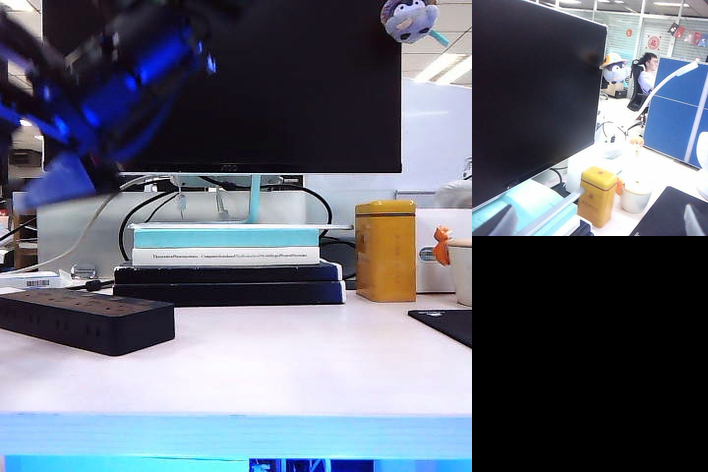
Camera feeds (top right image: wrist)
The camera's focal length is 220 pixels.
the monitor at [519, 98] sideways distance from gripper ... 162 millimetres to the left
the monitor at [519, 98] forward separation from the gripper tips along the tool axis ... 275 millimetres
